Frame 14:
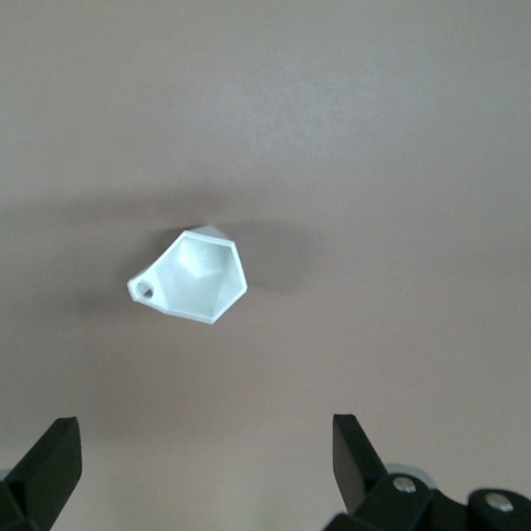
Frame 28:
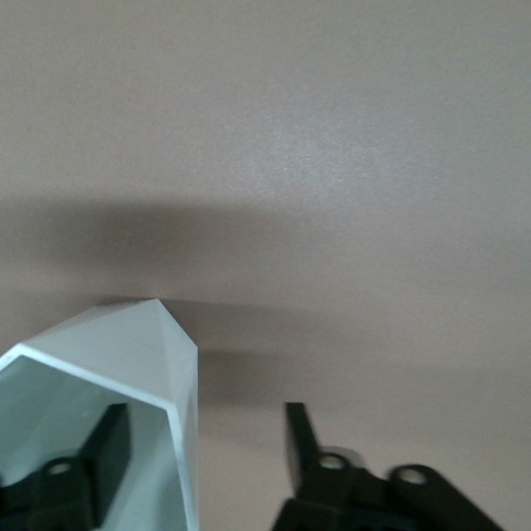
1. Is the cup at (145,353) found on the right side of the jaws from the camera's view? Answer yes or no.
No.
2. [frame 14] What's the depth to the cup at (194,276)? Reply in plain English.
I'd say 46.2 cm.
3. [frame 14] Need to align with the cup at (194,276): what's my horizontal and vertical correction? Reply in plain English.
Translate 3.1 cm to the left and 1.5 cm up.
